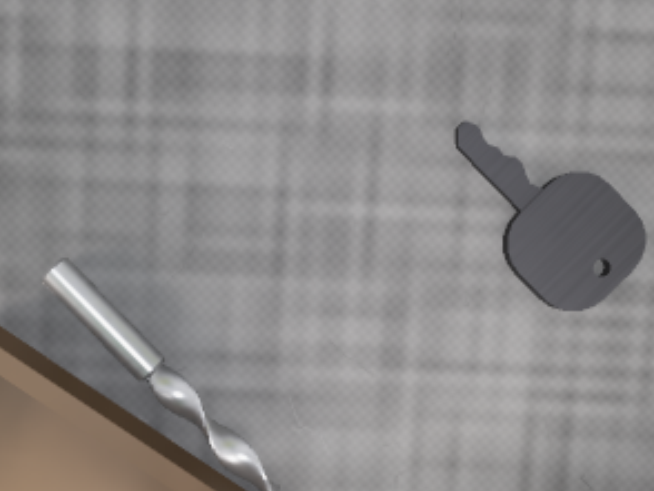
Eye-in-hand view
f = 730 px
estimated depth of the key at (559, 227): 0.177 metres
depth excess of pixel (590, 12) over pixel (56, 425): 0.026 metres
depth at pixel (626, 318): 0.183 metres
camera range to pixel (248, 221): 0.168 metres
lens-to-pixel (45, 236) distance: 0.160 metres
